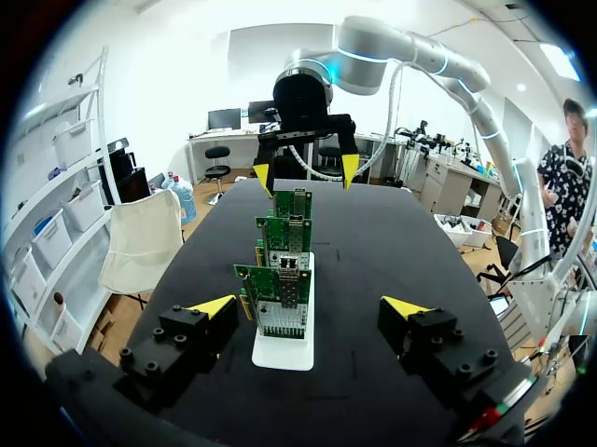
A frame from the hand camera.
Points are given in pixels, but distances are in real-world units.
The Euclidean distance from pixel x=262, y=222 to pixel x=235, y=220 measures 29.8 cm.
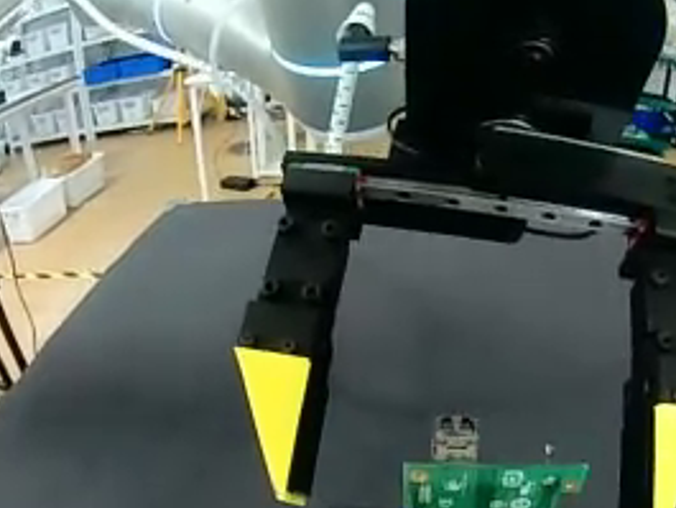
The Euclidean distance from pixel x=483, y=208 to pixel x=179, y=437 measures 31.9 cm.
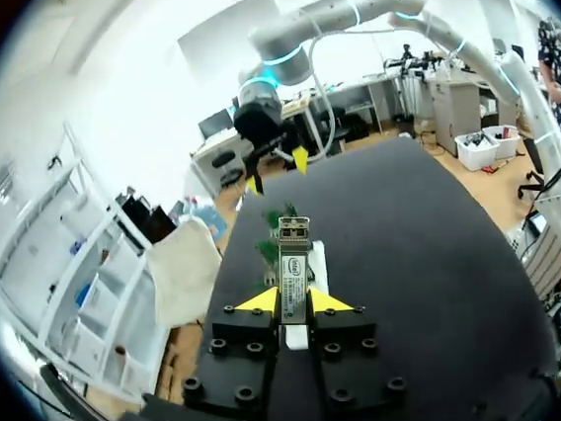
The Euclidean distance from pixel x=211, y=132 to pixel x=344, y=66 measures 228.5 cm.
